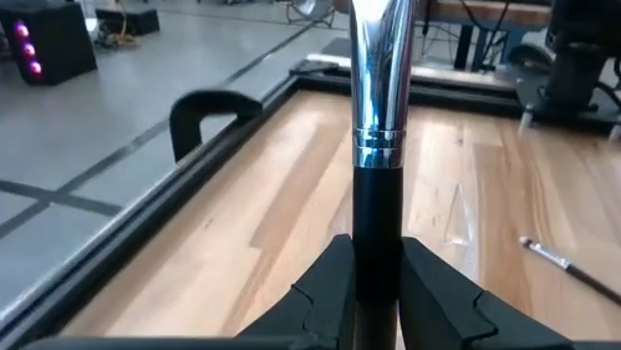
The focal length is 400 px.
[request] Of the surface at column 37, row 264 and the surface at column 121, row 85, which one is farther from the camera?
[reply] The surface at column 121, row 85.
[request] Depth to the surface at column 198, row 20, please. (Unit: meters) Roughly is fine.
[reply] About 4.5 m.
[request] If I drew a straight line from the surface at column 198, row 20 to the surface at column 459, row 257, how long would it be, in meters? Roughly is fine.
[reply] About 4.7 m.
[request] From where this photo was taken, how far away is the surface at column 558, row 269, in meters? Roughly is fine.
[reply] About 0.3 m.
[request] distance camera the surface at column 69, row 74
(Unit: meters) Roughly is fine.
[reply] About 3.0 m.
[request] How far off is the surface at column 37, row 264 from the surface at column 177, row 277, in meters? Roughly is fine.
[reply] About 1.4 m.
